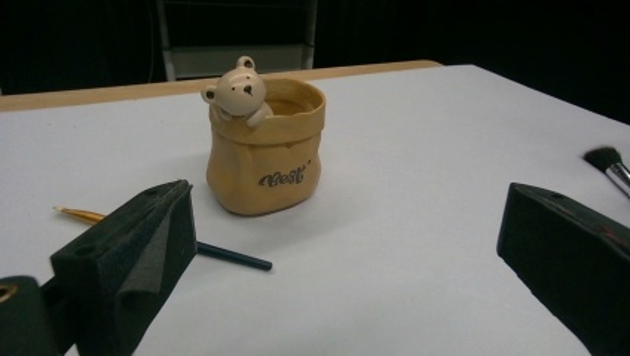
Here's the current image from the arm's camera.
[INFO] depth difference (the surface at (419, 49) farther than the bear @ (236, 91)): 51.2 inches
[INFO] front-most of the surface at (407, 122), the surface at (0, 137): the surface at (0, 137)
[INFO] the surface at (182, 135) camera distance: 12.2 inches
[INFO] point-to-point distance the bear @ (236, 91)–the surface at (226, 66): 64.4 inches
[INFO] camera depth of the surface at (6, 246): 7.4 inches
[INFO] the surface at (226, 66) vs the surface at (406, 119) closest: the surface at (406, 119)
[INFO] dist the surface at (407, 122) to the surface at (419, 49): 49.6 inches
